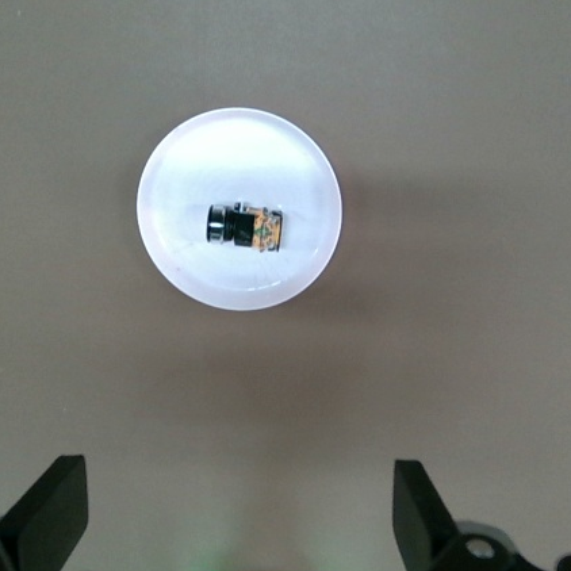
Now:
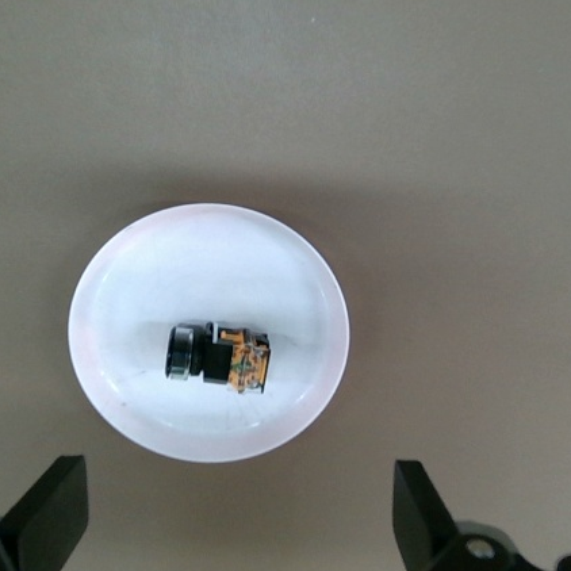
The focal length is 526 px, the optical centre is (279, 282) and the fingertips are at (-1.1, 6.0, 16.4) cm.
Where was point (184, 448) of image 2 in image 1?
[224, 301]
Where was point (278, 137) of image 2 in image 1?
[282, 56]
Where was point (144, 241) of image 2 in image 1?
[187, 140]
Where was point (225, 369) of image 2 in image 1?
[250, 234]
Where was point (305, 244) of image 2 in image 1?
[306, 138]
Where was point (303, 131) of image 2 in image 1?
[300, 51]
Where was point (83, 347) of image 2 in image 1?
[148, 225]
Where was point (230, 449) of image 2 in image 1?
[257, 302]
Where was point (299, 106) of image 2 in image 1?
[296, 31]
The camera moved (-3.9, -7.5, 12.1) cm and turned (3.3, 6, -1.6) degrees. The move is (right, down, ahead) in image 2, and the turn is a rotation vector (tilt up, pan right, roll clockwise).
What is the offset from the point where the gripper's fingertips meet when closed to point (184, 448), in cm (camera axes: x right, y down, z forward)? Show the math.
In image 1: (224, 301)
Lens distortion: small
With the camera's turn undone = (224, 301) rotated by (-3.3, -6, 1.6) degrees = (166, 330)
Disparity in y = 330 - 448 = -118 px
Pixels from centre = 330 - 282 = 48 px
Depth = (focal length · move down - pixels from centre · move ahead) / disparity = (526 · (-7.5) - 48 · 12.1) / (-118) = (-3945 - 580.8) / (-118) = -4525.8 / (-118) = 38.4 cm
Right of the camera = (x - centre x) · depth / focal length = (184 - 279) · 38.4 / 526 = -6.9 cm
Down from the camera = (y - centre y) · depth / focal length = (448 - 282) · 38.4 / 526 = 12.1 cm
From the fingertips = (right, down, depth) - fingertips = (-6.9, 12.1, 38.4) - (-1.1, 6.0, 16.4) = (-5.8, 6.1, 22.0) cm
Between the fingers? no
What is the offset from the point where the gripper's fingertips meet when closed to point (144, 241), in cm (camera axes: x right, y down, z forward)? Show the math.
In image 1: (187, 140)
Lens distortion: small
With the camera's turn undone = (187, 140) rotated by (-3.3, -6, 1.6) degrees = (134, 166)
Disparity in y = 166 - 241 = -75 px
Pixels from centre = 166 - 282 = -116 px
Depth = (focal length · move down - pixels from centre · move ahead) / disparity = (526 · (-7.5) - (-116) · 12.1) / (-75) = (-3945 - (-1403.6)) / (-75) = -2541.4 / (-75) = 33.9 cm
Right of the camera = (x - centre x) · depth / focal length = (144 - 279) · 33.9 / 526 = -8.7 cm
Down from the camera = (y - centre y) · depth / focal length = (241 - 282) · 33.9 / 526 = -2.6 cm
From the fingertips = (right, down, depth) - fingertips = (-8.7, -2.6, 33.9) - (-1.1, 6.0, 16.4) = (-7.6, -8.6, 17.5) cm
Between the fingers? no
